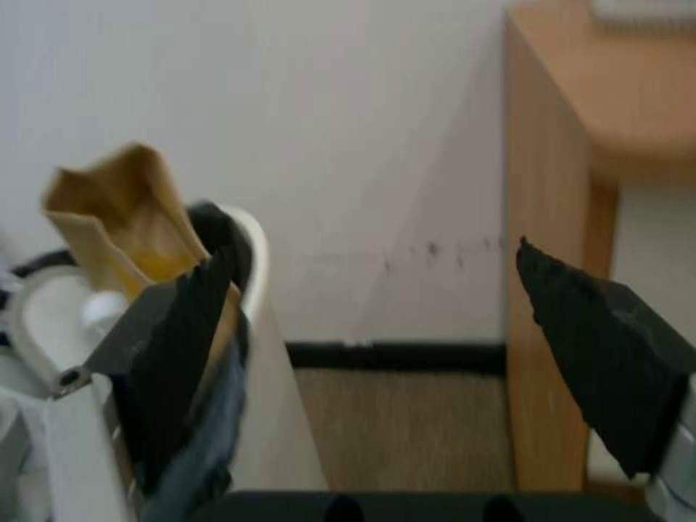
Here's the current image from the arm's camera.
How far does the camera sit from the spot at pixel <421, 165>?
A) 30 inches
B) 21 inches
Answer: B) 21 inches
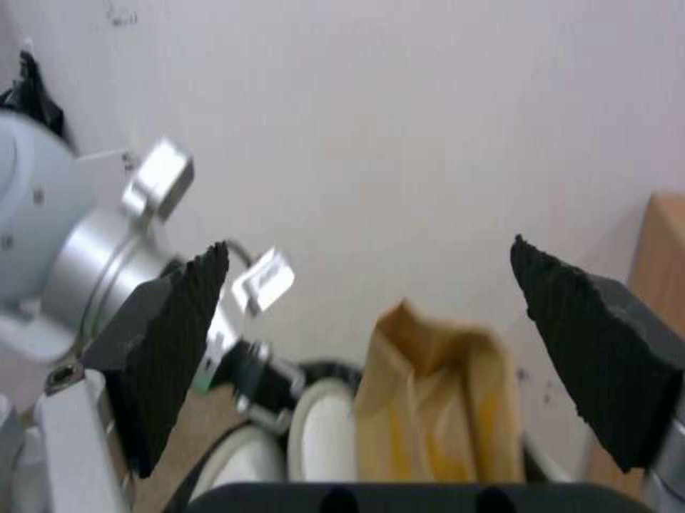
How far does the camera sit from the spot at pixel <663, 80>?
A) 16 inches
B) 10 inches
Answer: A) 16 inches
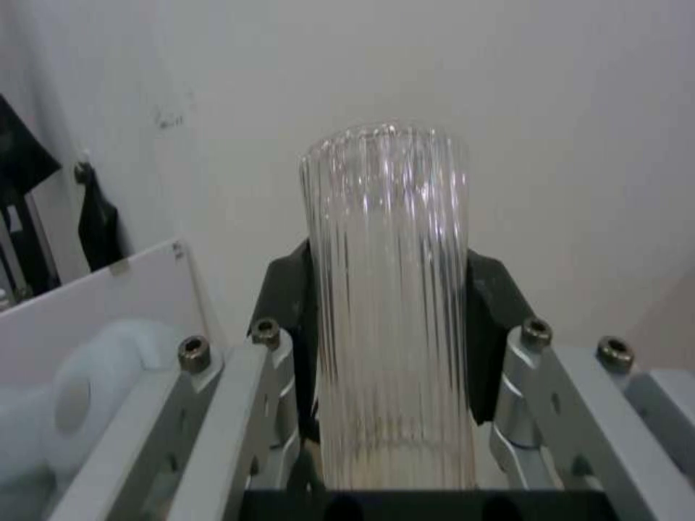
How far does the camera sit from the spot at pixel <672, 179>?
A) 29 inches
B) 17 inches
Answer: B) 17 inches
